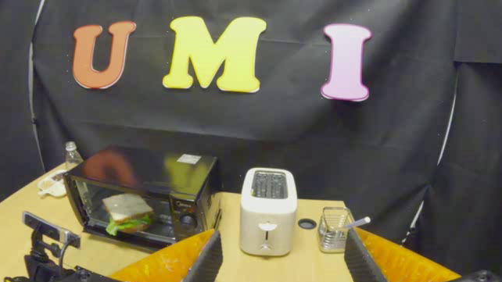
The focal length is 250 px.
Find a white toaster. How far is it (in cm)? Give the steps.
Position in the image: (269, 200)
Endpoints: (241, 210), (296, 213)
Size in pixels = √((296 − 241)² + (213 − 210)²) = 55 px
True size ≈ 11.6 cm
Depth = focal length × true size / size in pixels = 250 × 11.6 / 55 = 52.7 cm
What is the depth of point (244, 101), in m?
0.85
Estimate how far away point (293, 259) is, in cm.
52.5
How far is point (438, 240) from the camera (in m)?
0.76
